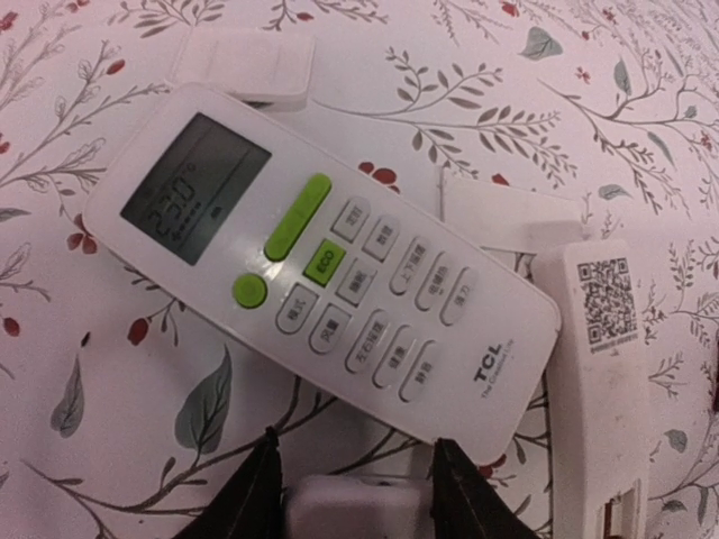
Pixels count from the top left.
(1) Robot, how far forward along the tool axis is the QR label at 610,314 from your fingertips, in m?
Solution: 0.025 metres
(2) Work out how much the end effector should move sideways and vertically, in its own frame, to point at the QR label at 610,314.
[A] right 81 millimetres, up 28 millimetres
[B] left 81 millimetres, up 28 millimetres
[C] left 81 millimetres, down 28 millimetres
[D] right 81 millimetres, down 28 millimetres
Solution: [A] right 81 millimetres, up 28 millimetres
